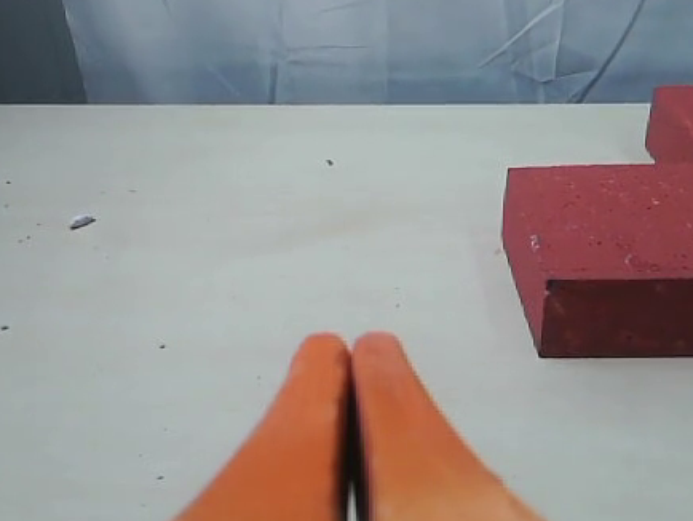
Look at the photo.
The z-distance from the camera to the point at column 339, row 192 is 55.6 cm.
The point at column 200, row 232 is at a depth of 51.5 cm.
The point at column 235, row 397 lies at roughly 39.0 cm from the camera.
